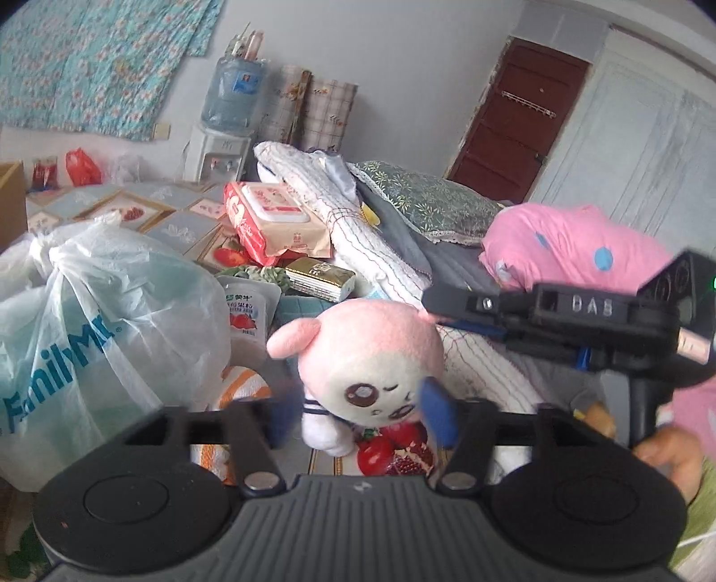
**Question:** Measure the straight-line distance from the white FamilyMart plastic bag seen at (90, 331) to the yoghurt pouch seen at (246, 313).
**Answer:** My estimate is 0.124 m.

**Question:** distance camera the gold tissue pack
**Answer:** Depth: 0.344 m.

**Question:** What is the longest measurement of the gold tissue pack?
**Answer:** Best guess, 0.075 m.

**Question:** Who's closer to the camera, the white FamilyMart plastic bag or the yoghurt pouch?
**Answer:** The white FamilyMart plastic bag is nearer the lens.

